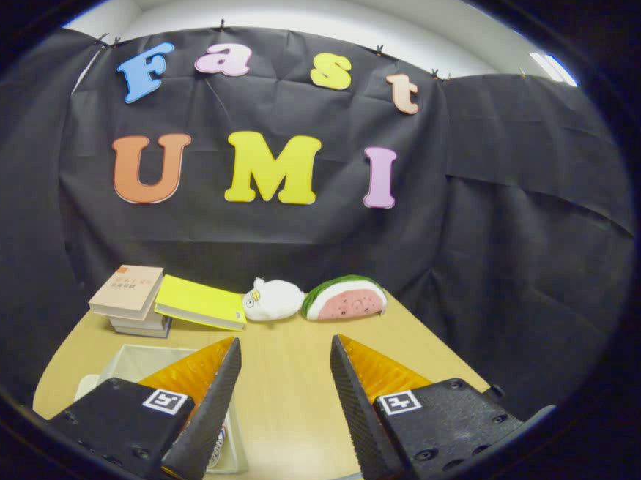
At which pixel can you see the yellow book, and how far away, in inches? 200,301, 23.8 inches
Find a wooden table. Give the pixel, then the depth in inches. 283,399, 15.0 inches
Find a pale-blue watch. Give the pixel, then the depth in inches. no pale-blue watch in this image
